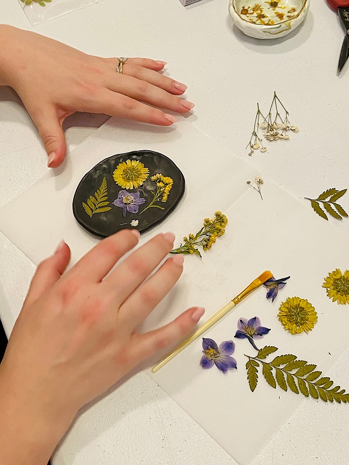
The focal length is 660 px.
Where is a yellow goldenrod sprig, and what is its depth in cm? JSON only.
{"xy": [204, 235], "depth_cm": 69.9}
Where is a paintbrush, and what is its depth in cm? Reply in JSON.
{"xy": [215, 317], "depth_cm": 65.4}
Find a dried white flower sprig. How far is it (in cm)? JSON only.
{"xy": [270, 126], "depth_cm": 76.3}
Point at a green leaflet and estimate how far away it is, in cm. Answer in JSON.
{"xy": [97, 200], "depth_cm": 70.9}
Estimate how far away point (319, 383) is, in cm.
62.7
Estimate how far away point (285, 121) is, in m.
0.772
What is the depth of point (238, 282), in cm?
67.3
